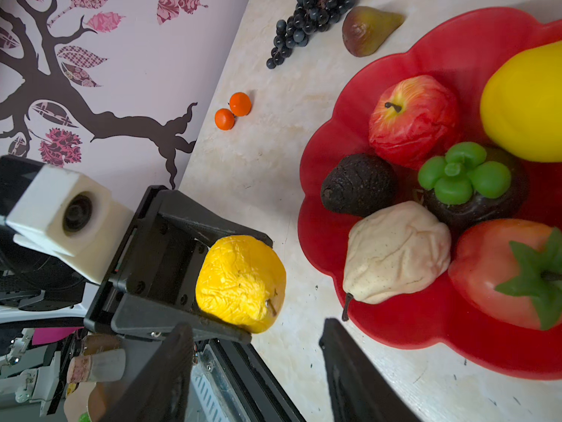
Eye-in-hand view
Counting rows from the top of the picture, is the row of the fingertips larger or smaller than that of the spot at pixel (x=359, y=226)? The row number is larger for the fingertips.
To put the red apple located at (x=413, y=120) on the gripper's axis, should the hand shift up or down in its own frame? In the end effector's frame, pointing straight at the red apple located at (x=413, y=120) requires the gripper to move up.
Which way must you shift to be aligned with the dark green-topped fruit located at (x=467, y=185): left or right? I'd say right.
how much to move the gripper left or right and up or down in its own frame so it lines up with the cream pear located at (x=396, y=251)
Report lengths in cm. To center the cream pear located at (x=396, y=251) on the tool axis, the gripper moves 10.2 cm right and 3.2 cm down.
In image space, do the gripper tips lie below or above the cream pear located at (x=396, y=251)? The gripper tips appear below the cream pear located at (x=396, y=251) in the picture.
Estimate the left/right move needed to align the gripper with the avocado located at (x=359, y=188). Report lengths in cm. My estimate is 8.8 cm right.
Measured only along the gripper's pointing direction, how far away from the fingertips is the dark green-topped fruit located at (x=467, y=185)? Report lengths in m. Around 0.093 m to go.
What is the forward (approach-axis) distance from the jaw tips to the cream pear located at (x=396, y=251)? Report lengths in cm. The cream pear located at (x=396, y=251) is 8.6 cm ahead.
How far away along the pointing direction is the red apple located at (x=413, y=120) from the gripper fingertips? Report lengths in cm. I'd say 14.0 cm.
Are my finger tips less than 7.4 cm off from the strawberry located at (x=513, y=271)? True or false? false
